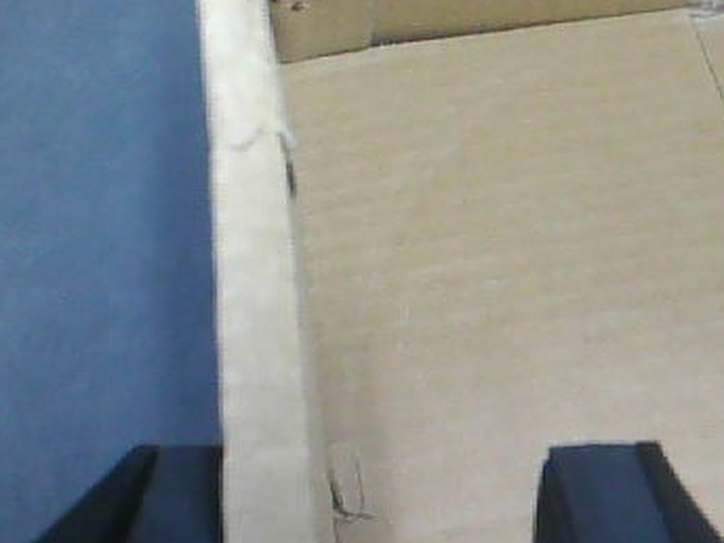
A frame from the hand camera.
**Question:** Which is further off, the surface at column 99, row 87 or the surface at column 657, row 348? Tell me briefly.
**Answer:** The surface at column 99, row 87 is the more distant one.

**Question:** Which is further off, the surface at column 249, row 539 or the surface at column 95, row 390? Tell me briefly.
**Answer:** The surface at column 95, row 390 is the more distant one.

**Question:** Which is further off, the surface at column 581, row 541 or the surface at column 64, row 7? Tell me briefly.
**Answer:** The surface at column 64, row 7 is the more distant one.

**Question:** Can you tell how far the surface at column 114, row 150 is from the camera? Tell me briefly.
**Answer:** Looks like 0.422 m.

